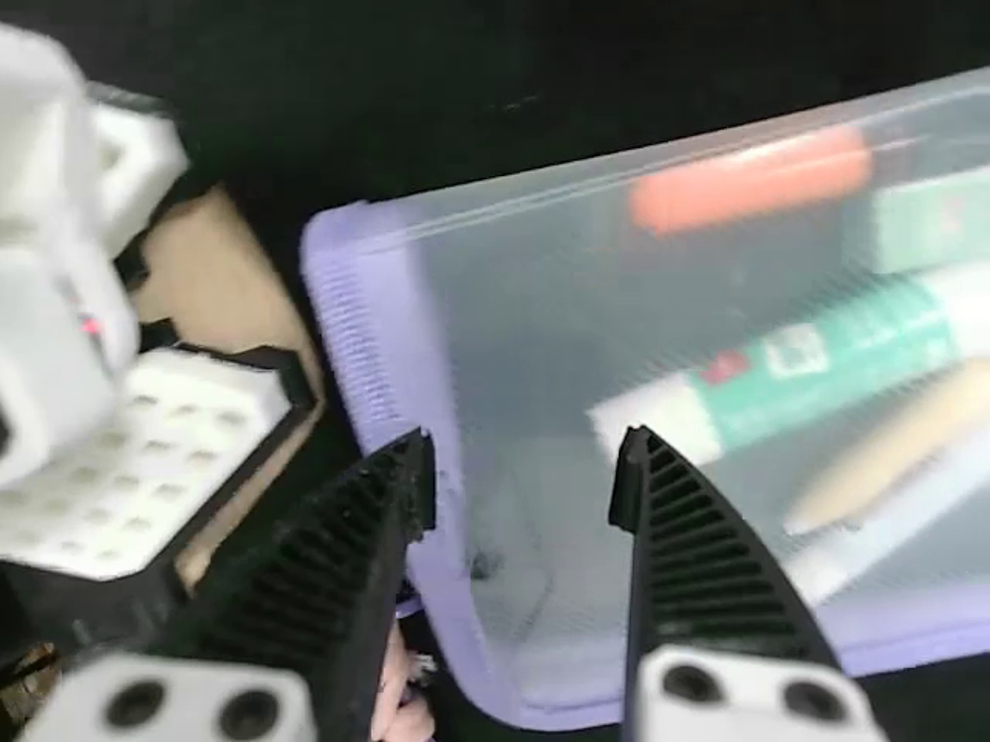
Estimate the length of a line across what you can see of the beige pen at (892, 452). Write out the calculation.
Real size ≈ 1.2 cm
Opposite edges: (876, 429), (906, 471)
Size in the image = √((906 - 876)² + (471 - 429)²) = 52 px
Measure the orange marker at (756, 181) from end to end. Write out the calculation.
Real size ≈ 4.8 cm
Opposite edges: (632, 212), (869, 153)
Size in the image = √((869 - 632)² + (212 - 153)²) = 244 px
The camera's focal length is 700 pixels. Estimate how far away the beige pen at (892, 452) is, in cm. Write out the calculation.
Depth = focal length × real size / size in the image = 700 × 1.2 / 52 = 16.2 cm
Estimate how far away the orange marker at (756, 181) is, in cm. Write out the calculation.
Depth = focal length × real size / size in the image = 700 × 4.8 / 244 = 13.8 cm
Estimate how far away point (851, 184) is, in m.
0.145
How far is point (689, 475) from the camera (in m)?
0.113
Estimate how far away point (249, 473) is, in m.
0.169
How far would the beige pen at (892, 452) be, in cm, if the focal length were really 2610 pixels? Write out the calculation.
Depth = focal length × real size / size in the image = 2610 × 1.2 / 52 = 60.2 cm
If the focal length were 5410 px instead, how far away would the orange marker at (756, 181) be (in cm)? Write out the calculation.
Depth = focal length × real size / size in the image = 5410 × 4.8 / 244 = 106.4 cm
